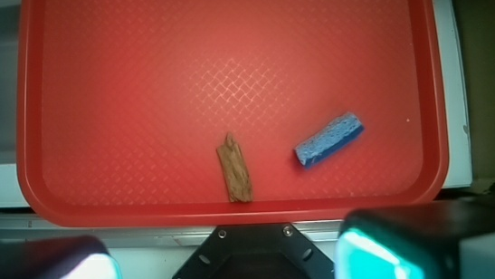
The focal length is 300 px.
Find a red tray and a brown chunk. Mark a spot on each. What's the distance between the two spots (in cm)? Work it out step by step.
Red tray: pixel (138, 17), depth: about 29.3 cm
Brown chunk: pixel (235, 168), depth: about 28.0 cm
Gap in the image plane: about 17.8 cm
Depth gap = 29.3 - 28.0 = 1.3 cm
Total distance = sqrt(gap in the image plane^2 + depth gap^2) = sqrt(17.8^2 + 1.3^2) = 17.8 cm
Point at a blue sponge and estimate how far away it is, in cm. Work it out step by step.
Location: (328, 139)
Edges: (321, 129), (336, 151)
Span in pixels = sqrt((336 - 321)^2 + (151 - 129)^2) = 27 px
Real span: about 2.4 cm
Depth = focal length * real span / span in pixels = 300 * 2.4 / 27 = 26.7 cm
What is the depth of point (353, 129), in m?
0.273
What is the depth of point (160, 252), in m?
0.287
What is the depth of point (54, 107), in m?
0.287
